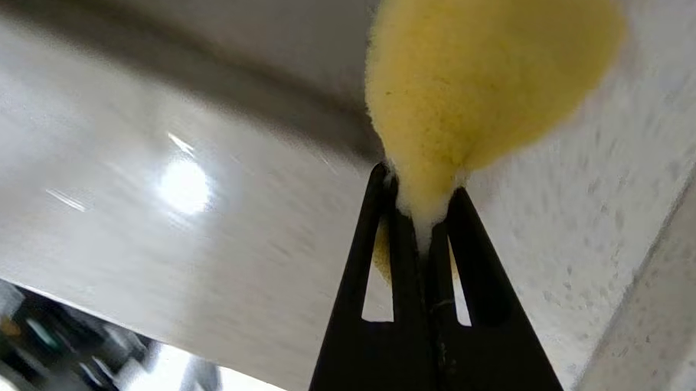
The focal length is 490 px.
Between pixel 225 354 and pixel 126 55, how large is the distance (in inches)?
5.19

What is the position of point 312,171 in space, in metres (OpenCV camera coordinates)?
(-0.015, -0.010, 0.203)

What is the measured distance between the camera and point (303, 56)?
0.693ft

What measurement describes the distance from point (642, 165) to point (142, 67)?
0.206m

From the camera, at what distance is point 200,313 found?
21.4cm

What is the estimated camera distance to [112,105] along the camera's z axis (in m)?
0.202

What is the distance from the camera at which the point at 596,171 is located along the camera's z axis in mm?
196

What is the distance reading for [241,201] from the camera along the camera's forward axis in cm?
20.6

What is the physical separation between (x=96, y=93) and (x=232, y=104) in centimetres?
5.5

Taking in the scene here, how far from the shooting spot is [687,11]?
183 millimetres

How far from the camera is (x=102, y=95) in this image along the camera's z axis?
20.2cm

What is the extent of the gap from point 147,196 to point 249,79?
2.54 inches

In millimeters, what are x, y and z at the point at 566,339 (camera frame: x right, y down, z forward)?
(92, 61, 206)

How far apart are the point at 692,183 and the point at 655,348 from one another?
0.067 meters

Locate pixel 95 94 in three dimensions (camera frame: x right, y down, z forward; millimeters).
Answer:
(-102, -41, 202)

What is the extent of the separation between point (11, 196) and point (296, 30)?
0.137 metres

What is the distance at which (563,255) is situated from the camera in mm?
201

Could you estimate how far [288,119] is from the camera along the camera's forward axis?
20.5 centimetres
